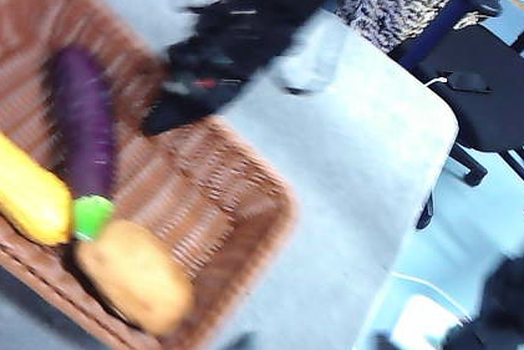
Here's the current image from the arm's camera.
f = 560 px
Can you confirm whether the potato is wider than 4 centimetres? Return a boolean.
True
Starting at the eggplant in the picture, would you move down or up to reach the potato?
Down.
